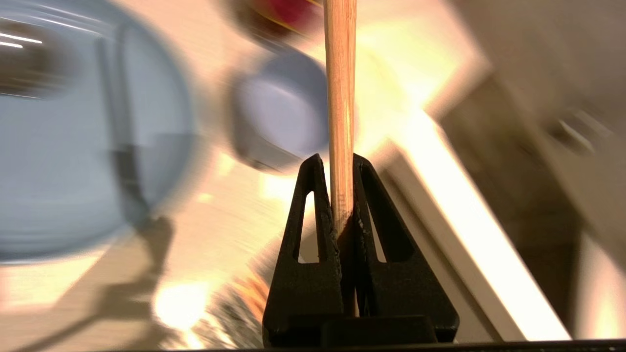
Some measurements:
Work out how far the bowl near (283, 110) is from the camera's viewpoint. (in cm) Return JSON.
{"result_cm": 32.4}
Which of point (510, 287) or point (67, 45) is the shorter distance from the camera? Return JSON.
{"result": "point (67, 45)"}
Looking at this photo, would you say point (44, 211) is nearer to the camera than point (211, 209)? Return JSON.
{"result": true}
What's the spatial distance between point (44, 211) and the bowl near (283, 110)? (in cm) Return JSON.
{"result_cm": 20.9}
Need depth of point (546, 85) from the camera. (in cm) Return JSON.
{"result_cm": 82.8}
